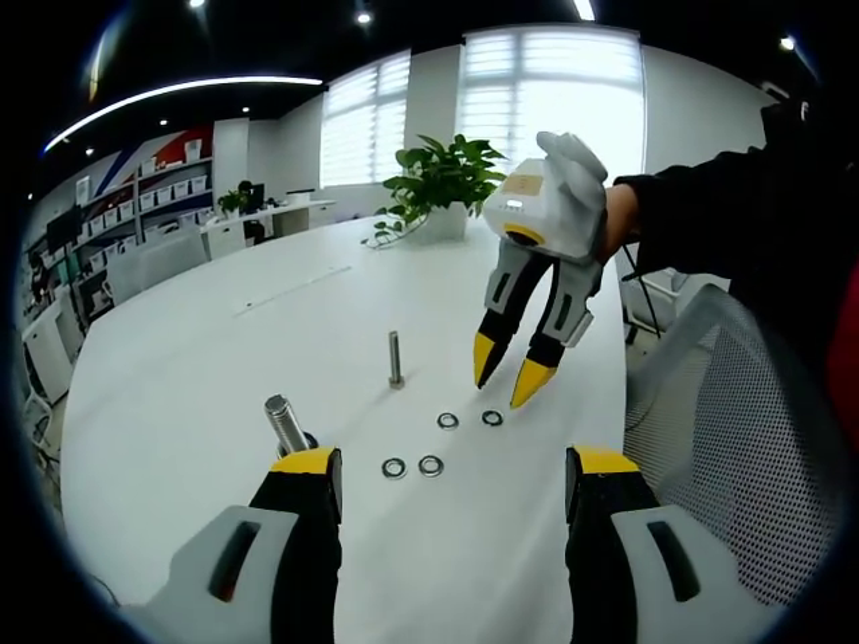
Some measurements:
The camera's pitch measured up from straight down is 62°.
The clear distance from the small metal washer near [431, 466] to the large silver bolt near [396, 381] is 9.1 cm.
